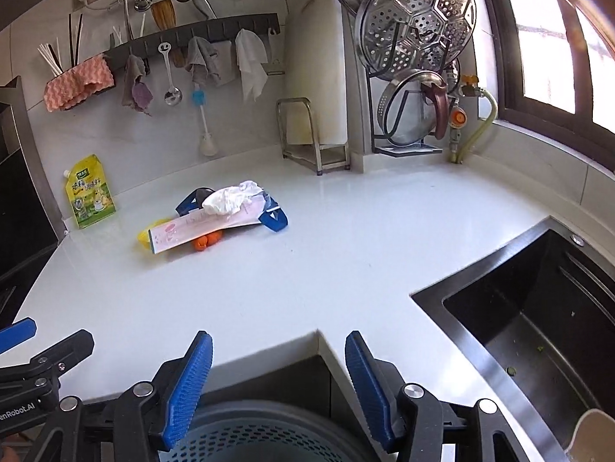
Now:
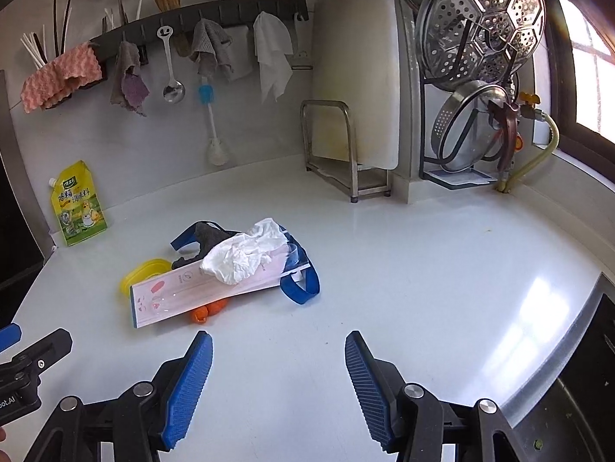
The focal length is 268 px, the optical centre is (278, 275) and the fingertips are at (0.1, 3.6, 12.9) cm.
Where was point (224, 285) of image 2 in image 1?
[219, 218]
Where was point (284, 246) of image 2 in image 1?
[261, 194]
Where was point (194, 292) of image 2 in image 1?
[197, 227]
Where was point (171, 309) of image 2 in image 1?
[180, 239]
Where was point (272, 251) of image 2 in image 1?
[253, 196]
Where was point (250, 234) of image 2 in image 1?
[237, 187]
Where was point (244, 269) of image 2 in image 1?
[233, 203]
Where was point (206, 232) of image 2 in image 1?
[204, 195]
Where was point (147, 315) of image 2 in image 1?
[162, 245]
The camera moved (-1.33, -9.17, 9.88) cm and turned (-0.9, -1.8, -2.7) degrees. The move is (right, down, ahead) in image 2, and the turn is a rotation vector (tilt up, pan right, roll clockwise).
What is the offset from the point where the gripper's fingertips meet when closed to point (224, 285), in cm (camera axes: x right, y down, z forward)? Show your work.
Same point in image 1: (219, 218)
Lens distortion: small
Corrected for the turn = (219, 218) rotated by (0.9, 1.8, 2.7) degrees = (230, 211)
Parallax in y = 211 - 285 = -74 px
Pixels from centre = 211 - 275 = -64 px
Depth = (focal length * move down - pixels from centre * move ahead) / parallax = (268 * (-9.17) - (-64) * 9.88) / (-74) = (-2457.56 - (-632.32)) / (-74) = -1825.24 / (-74) = 24.7 cm
Right of the camera = (x - centre x) * depth / focal length = (224 - 278) * 24.7 / 268 = -5.0 cm
Down from the camera = (y - centre y) * depth / focal length = (285 - 275) * 24.7 / 268 = 0.9 cm
Offset = (right, down, depth) - fingertips = (-5.0, 0.9, 24.7) - (0.1, 3.6, 12.9) = (-5.1, -2.7, 11.8) cm
If I closed now, would that point be between the fingertips? no
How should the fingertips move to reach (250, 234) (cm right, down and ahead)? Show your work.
Same point in image 1: (237, 187)
Lens distortion: too large to triangulate
Depth: about 25.9 cm
Right of the camera = (x - centre x) * depth / focal length = (250 - 278) * 25.9 / 268 = -2.7 cm
Down from the camera = (y - centre y) * depth / focal length = (234 - 275) * 25.9 / 268 = -4.0 cm
Offset = (right, down, depth) - fingertips = (-2.7, -4.0, 25.9) - (0.1, 3.6, 12.9) = (-2.8, -7.6, 13.0) cm
If I closed now, would that point be between the fingertips? no
